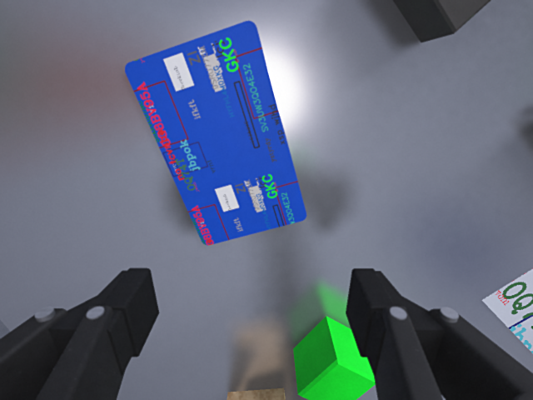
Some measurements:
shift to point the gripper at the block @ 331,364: Right: 1.5 in; down: 2.0 in
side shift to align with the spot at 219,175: Left: 0.6 in
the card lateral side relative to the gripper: Left
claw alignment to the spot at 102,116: Left: 2.5 in; up: 2.5 in
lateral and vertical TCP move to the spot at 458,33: Right: 3.1 in; up: 3.6 in
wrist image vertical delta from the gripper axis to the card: Up: 2.2 in
